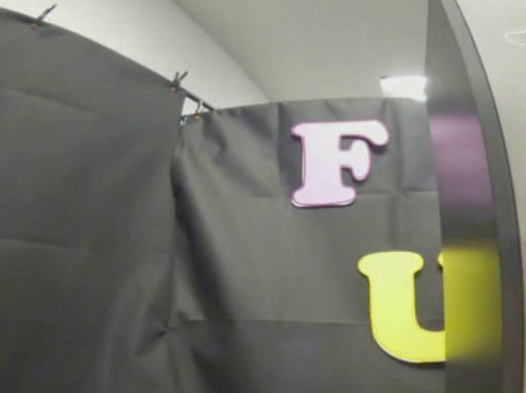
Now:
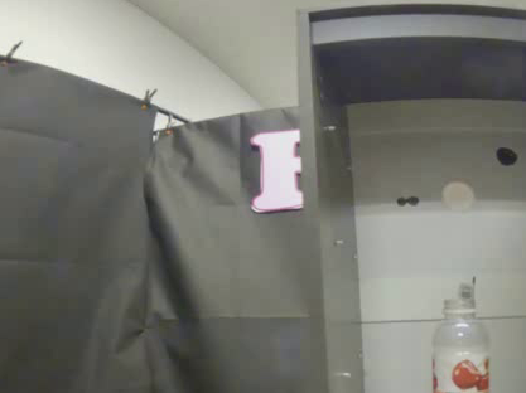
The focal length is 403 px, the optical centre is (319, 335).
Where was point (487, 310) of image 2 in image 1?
hidden
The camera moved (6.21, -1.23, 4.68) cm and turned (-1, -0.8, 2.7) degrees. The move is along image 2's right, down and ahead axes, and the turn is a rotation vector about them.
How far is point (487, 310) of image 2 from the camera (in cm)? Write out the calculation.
In image 1: hidden, so can't triangulate
Depth by eye: about 61.7 cm
